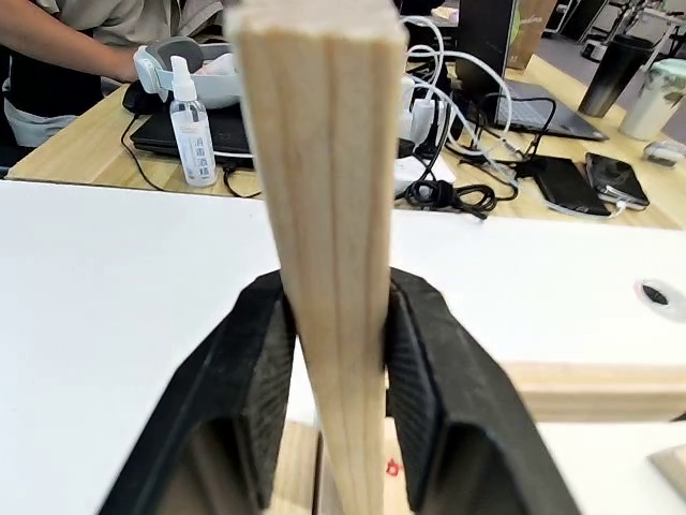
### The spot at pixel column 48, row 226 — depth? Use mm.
319 mm.

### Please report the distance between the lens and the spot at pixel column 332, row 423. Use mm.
97 mm.

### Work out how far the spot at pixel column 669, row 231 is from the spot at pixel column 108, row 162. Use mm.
727 mm.

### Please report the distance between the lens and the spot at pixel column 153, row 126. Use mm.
449 mm.

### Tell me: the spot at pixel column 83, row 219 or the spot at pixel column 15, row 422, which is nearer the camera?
The spot at pixel column 15, row 422.

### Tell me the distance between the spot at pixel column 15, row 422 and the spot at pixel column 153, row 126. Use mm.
385 mm.

